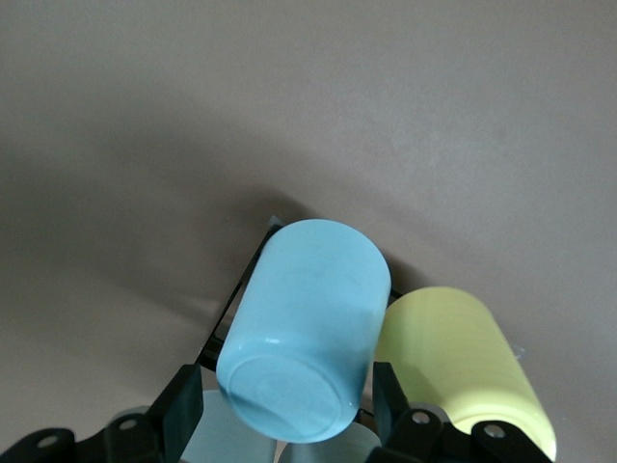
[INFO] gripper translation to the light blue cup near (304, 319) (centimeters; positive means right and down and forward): 1, -3, -2
